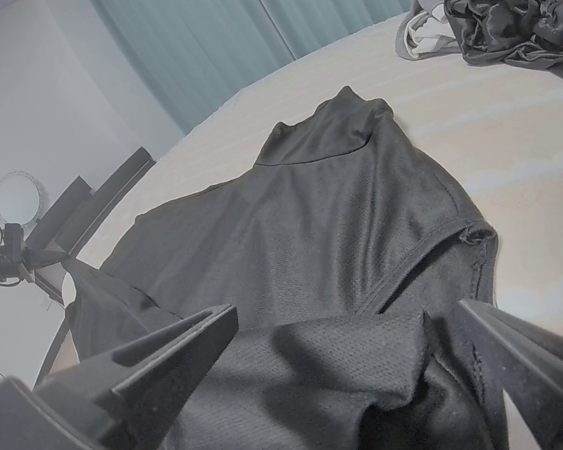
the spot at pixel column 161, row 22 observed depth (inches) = 61.4
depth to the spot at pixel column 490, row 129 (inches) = 4.8
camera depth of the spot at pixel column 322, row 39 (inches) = 49.4
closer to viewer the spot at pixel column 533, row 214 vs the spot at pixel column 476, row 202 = spot at pixel column 533, row 214
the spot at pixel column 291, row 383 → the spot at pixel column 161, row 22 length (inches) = 97.7
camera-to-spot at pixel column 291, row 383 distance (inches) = 4.1
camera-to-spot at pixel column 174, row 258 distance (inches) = 10.8
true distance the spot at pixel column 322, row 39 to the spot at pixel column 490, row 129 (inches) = 62.5
